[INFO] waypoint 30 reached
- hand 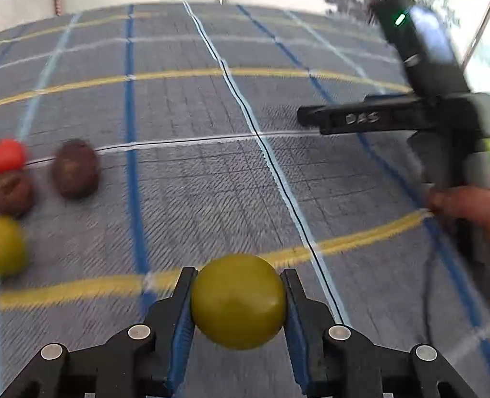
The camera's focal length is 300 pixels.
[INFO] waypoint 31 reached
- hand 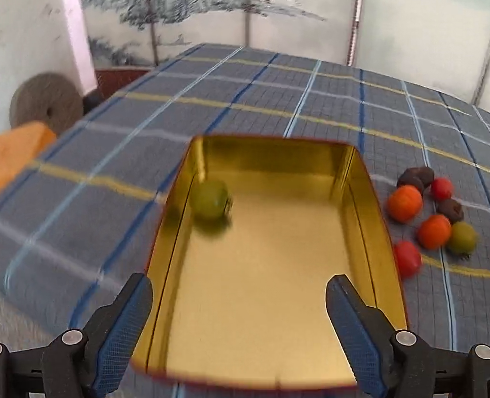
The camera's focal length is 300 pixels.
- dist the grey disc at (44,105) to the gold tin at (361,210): 1611mm
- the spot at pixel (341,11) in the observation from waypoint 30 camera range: 783mm
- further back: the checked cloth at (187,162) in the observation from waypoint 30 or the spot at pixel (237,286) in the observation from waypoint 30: the checked cloth at (187,162) in the observation from waypoint 30
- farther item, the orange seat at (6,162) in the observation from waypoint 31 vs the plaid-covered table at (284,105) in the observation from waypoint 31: the orange seat
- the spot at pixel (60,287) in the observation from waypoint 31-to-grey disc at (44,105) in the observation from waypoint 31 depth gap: 1029mm
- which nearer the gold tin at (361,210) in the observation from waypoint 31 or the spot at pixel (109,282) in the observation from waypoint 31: the spot at pixel (109,282) in the observation from waypoint 31
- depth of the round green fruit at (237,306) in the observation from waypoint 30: 92mm
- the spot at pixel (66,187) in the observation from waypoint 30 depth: 175mm
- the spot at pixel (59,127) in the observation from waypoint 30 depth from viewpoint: 221mm
